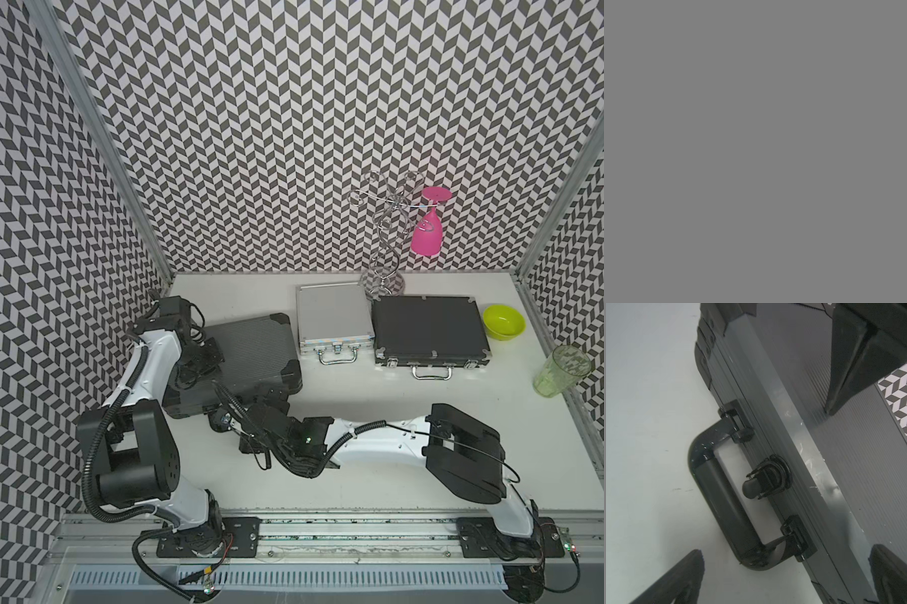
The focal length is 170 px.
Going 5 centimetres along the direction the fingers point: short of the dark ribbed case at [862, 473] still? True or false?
True.
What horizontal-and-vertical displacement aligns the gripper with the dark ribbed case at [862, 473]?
8.7 centimetres to the right / 0.1 centimetres up.
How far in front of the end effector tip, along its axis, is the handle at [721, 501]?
Roughly 5.8 centimetres.
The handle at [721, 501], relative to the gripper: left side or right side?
Left.
